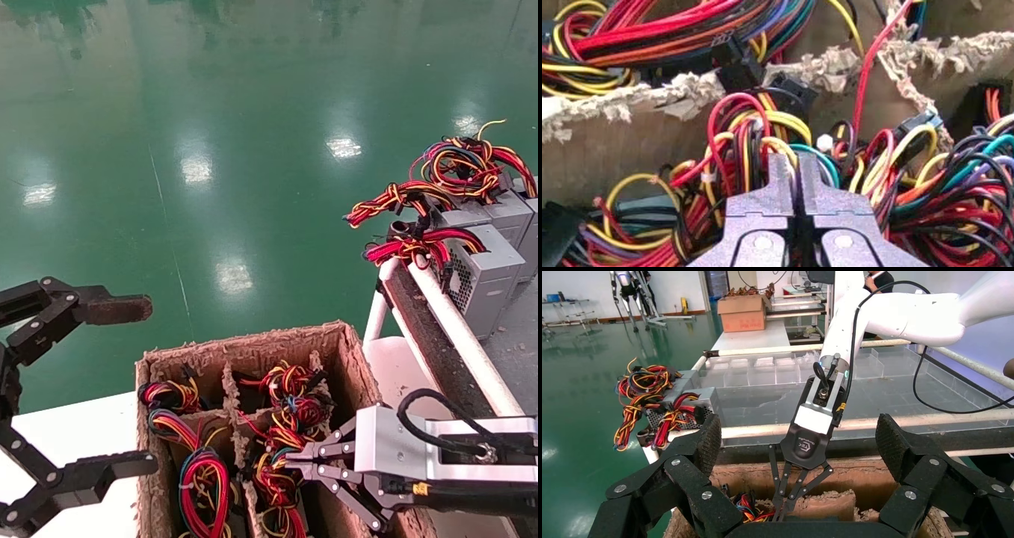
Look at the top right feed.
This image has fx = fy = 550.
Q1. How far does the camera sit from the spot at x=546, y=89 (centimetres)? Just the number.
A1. 21.0

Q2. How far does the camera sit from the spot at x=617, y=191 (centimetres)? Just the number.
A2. 20.4

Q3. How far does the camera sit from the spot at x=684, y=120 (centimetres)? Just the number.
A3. 18.8

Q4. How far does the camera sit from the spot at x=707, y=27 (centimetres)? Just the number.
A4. 19.2

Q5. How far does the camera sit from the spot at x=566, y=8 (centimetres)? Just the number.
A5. 24.3

